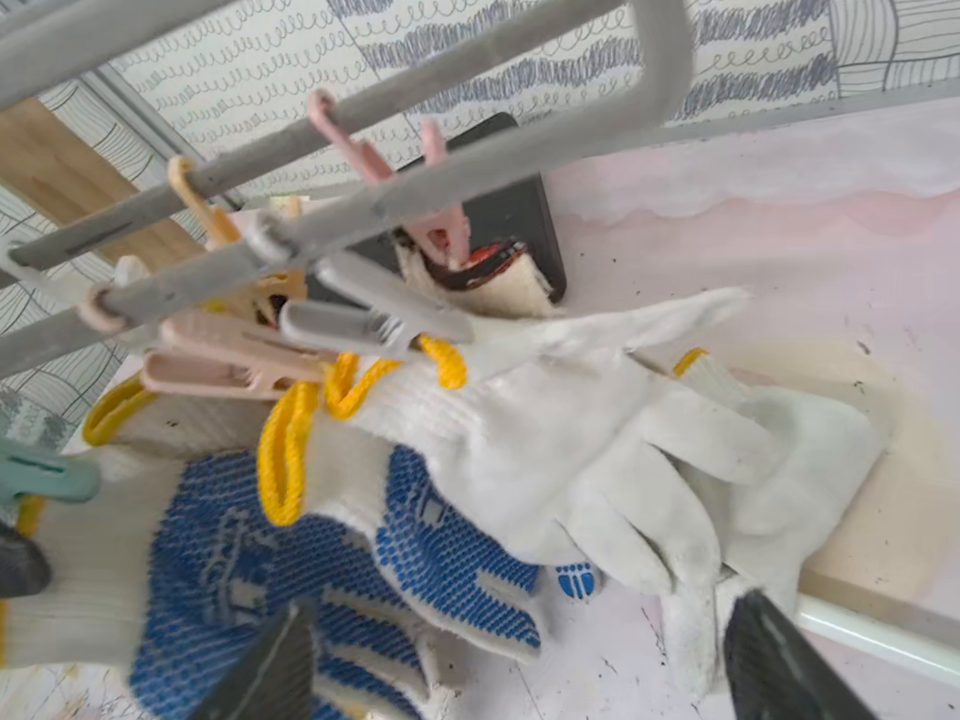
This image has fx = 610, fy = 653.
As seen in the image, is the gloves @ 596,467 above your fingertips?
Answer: Yes.
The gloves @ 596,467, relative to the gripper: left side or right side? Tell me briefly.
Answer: Right.
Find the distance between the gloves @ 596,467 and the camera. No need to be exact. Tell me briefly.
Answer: Close to 24 cm.
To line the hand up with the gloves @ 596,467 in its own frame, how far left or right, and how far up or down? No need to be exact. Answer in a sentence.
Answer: The gripper should go 3 cm to the right and 8 cm down.
